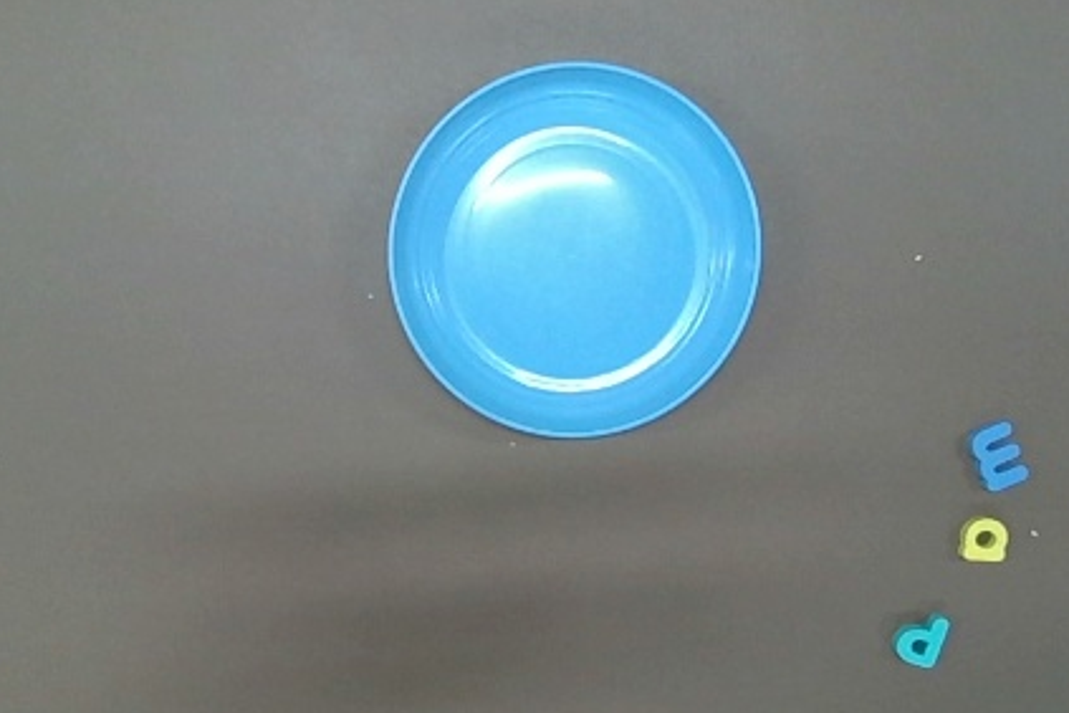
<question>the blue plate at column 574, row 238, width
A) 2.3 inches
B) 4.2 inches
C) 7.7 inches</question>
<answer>C) 7.7 inches</answer>
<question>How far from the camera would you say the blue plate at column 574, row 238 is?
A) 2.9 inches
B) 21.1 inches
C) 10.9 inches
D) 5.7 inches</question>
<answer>B) 21.1 inches</answer>
